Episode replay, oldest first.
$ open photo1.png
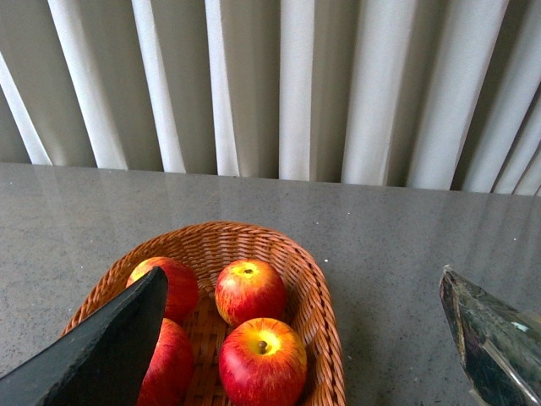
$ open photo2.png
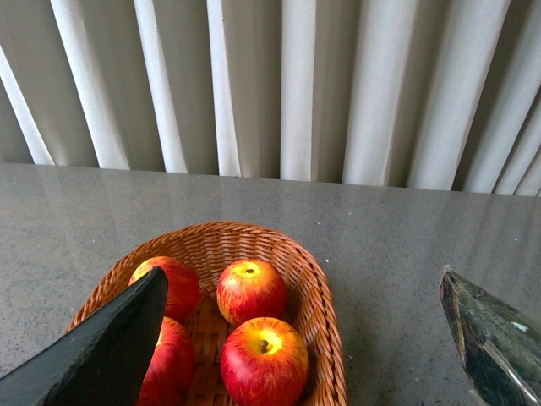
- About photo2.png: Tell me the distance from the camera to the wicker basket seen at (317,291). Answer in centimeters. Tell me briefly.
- It's about 32.9 cm away.
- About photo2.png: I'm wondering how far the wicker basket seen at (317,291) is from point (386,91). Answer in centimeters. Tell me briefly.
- Around 38.5 cm.
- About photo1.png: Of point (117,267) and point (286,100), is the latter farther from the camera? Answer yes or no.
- yes
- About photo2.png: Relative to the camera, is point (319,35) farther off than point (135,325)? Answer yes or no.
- yes
